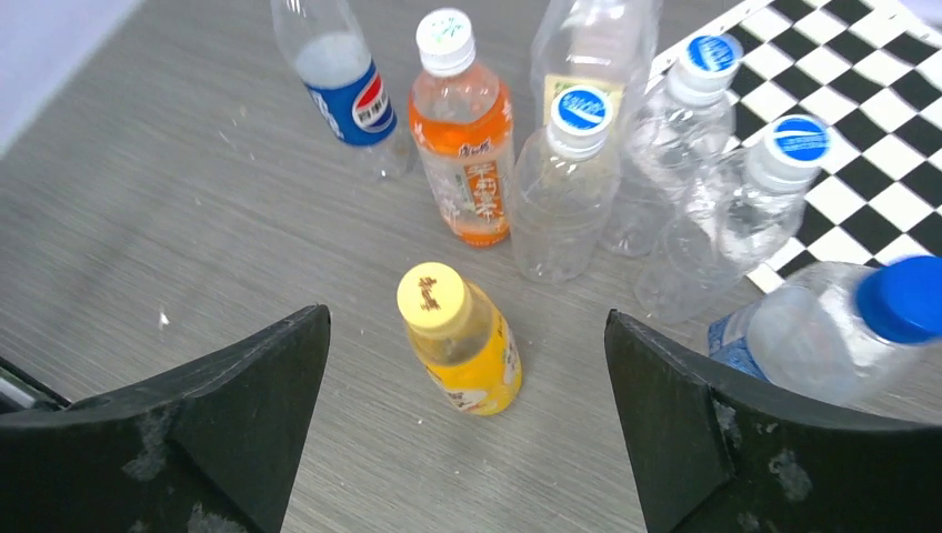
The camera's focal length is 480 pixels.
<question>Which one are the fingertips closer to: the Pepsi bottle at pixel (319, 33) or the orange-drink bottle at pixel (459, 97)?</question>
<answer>orange-drink bottle</answer>
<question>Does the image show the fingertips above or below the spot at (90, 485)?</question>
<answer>above</answer>
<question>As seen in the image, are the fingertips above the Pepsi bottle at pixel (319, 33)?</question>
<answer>no</answer>
